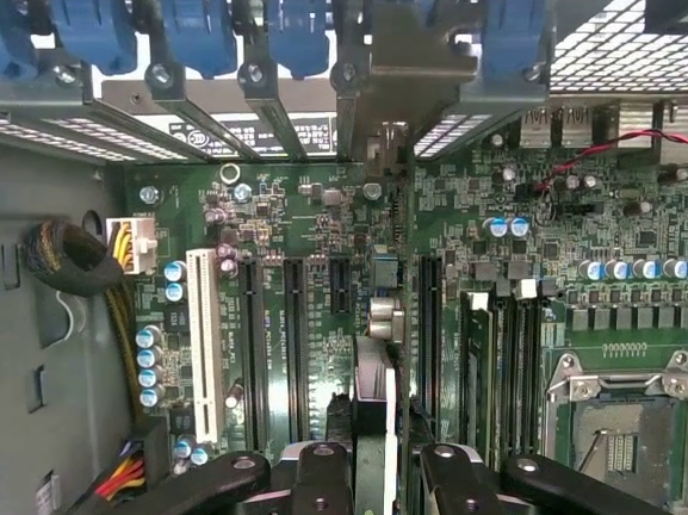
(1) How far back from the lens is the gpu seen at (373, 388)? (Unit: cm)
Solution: 13.0 cm
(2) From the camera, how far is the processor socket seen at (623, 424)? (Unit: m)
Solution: 0.221 m
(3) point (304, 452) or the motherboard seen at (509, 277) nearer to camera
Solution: point (304, 452)
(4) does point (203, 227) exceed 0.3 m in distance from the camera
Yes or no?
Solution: no
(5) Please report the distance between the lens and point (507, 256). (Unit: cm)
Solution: 21.7 cm
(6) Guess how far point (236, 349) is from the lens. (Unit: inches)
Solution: 8.6 in
